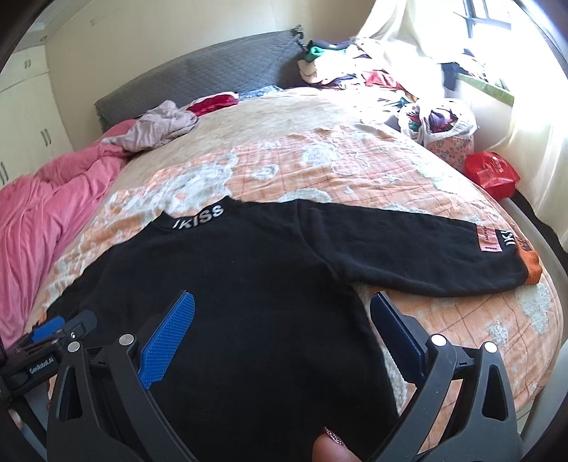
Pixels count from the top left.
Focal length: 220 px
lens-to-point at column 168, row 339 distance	0.077 m
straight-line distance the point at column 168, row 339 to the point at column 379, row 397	0.165 m
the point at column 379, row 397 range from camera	0.128 m
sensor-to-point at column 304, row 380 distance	0.157 m
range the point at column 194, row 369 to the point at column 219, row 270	0.134 m
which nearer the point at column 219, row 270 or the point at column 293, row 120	The point at column 219, row 270
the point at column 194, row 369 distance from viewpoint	0.170 m
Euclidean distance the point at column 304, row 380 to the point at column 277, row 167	0.409 m
